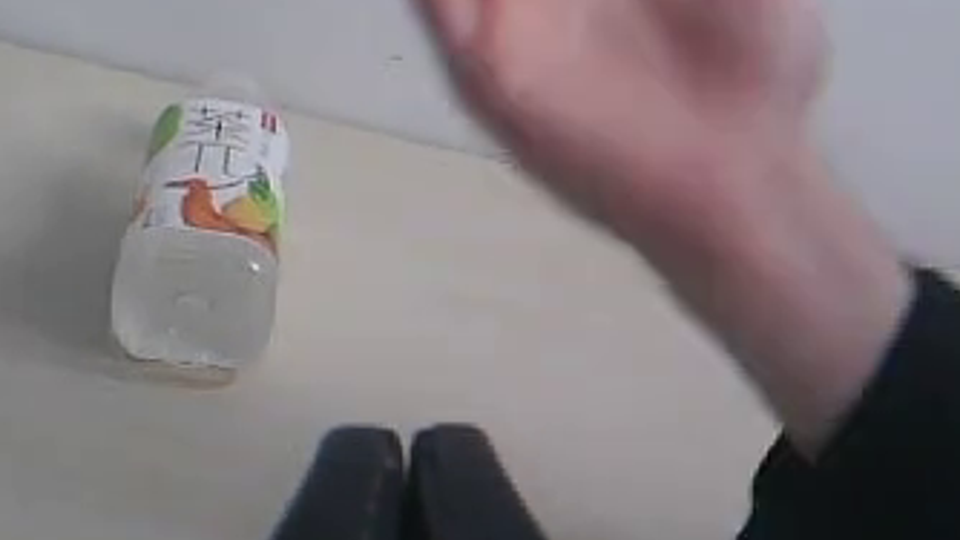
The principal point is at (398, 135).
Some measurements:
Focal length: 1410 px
[request] position of the green-orange bottle wrt camera, x forward, y left, z up, units cm?
[reply] (53.2, 7.3, -3.8)
